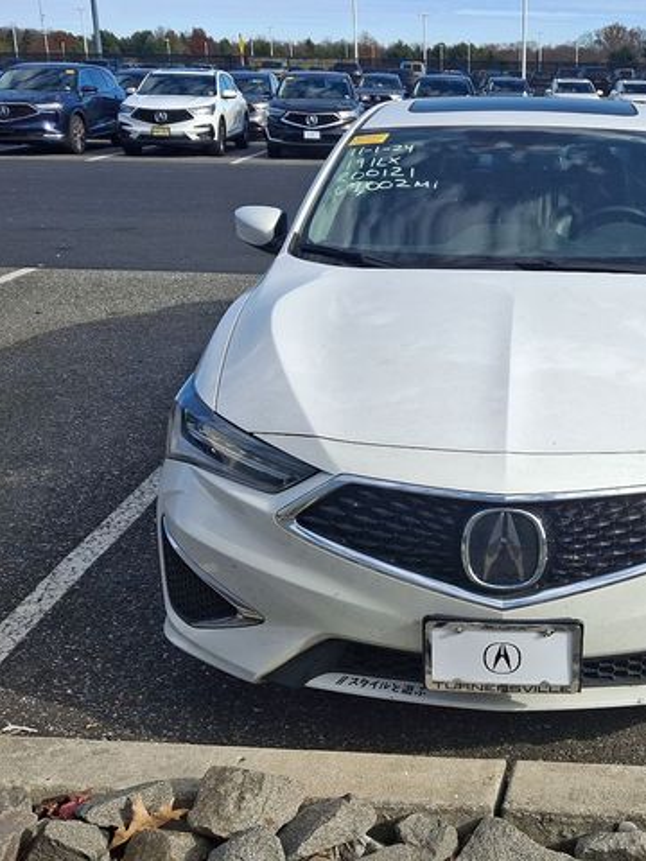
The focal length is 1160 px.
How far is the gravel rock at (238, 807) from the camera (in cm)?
269.1
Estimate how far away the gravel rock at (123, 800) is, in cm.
271.3
